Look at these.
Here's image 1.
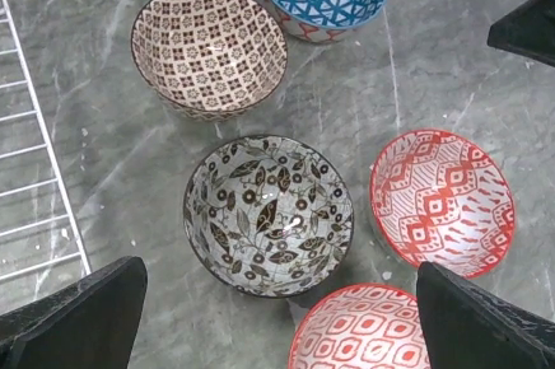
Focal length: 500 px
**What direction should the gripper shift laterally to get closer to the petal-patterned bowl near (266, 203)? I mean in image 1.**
left

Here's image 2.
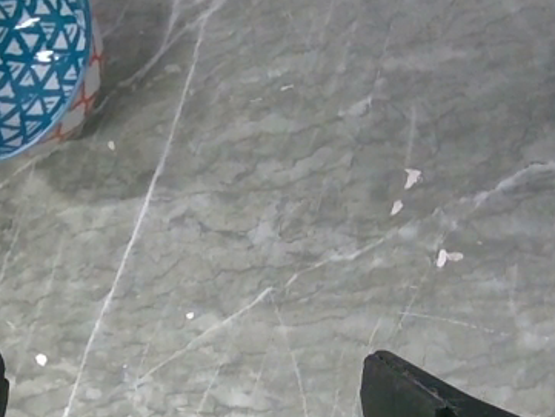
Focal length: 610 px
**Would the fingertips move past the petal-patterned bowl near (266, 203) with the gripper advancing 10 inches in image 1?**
yes

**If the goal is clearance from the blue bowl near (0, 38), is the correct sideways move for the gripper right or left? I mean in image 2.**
right

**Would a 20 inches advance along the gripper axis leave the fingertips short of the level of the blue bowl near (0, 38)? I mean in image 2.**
no

